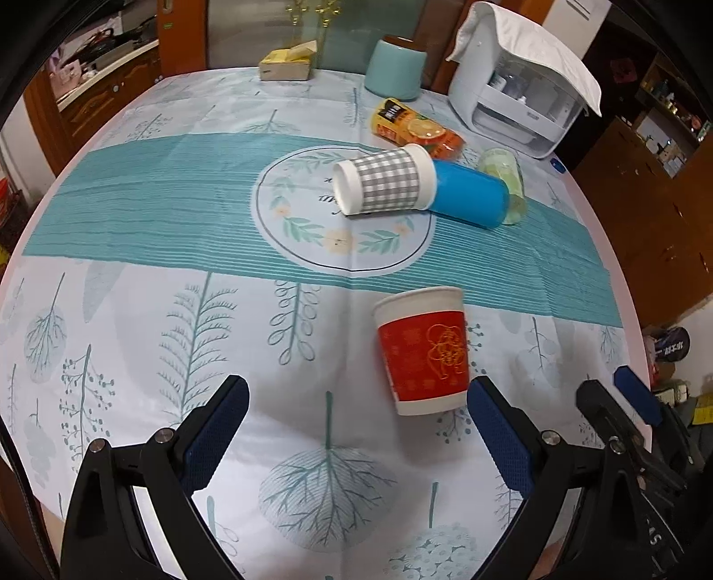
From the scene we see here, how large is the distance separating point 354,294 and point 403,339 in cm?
7.7

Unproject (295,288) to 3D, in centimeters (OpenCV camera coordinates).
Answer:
(-4.9, -1.2, 22.4)

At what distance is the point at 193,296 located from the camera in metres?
0.201

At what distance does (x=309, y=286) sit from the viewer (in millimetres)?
228

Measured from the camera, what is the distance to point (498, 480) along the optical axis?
0.594 ft

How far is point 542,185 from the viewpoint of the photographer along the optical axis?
422 mm

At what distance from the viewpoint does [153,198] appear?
23.5 cm

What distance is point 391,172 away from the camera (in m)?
0.226

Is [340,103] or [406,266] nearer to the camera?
[406,266]

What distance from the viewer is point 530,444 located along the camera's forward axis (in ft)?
0.204

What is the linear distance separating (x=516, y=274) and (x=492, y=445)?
10.44 inches

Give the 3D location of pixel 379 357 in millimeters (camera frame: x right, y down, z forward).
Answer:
(19, 43, 213)

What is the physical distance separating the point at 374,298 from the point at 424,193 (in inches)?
4.43

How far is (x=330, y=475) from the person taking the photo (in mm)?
166

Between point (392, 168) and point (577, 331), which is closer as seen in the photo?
point (392, 168)

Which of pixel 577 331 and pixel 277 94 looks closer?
pixel 577 331

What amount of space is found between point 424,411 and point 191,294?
0.200m
